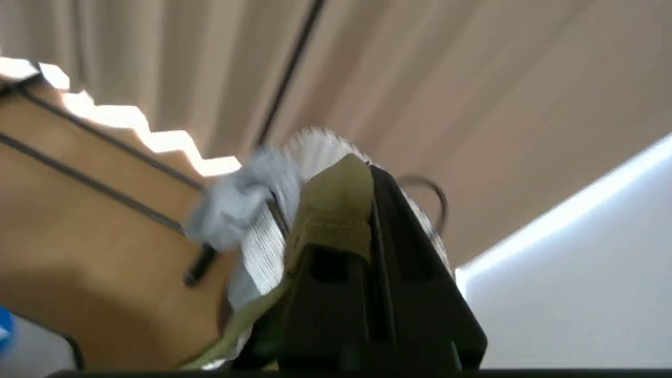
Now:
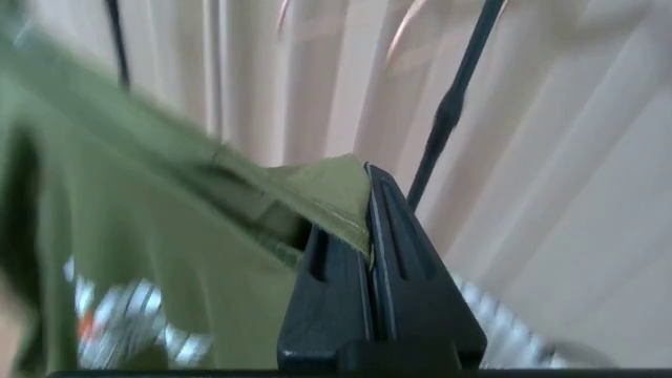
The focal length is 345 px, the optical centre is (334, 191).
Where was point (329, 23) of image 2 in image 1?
out of view
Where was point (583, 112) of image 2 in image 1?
out of view
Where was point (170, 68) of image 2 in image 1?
out of view
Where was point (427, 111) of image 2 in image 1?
out of view
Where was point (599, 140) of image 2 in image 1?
[459, 15]
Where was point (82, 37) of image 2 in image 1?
out of view
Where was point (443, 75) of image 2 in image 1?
out of view
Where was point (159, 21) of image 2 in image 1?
out of view
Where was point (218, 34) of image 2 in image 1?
out of view
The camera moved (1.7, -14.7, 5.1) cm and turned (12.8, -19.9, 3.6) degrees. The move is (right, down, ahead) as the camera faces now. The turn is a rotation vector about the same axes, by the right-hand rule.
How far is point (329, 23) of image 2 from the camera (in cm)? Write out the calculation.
In image 1: out of view, so can't triangulate
Estimated depth: about 63.4 cm
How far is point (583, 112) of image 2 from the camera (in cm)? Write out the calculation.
In image 1: out of view, so can't triangulate
Estimated depth: about 58.4 cm
